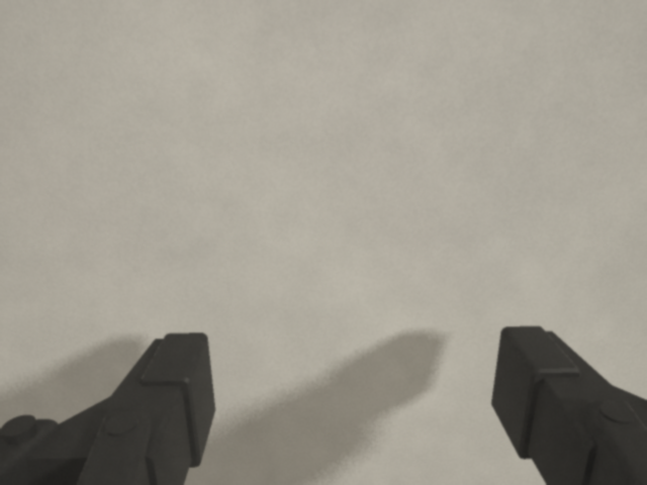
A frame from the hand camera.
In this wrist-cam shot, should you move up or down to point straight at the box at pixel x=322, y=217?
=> up
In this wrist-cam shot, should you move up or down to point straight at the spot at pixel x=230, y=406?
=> down
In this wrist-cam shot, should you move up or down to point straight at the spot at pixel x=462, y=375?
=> down
